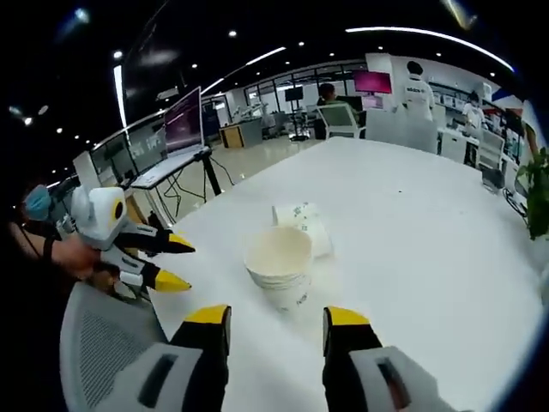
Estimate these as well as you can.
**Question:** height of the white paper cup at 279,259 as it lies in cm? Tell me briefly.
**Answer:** In this pose, the height of the white paper cup at 279,259 is 10.9 centimeters.

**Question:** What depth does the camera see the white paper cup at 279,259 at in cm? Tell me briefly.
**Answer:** The z-distance from the camera to the white paper cup at 279,259 is 18.4 centimeters.

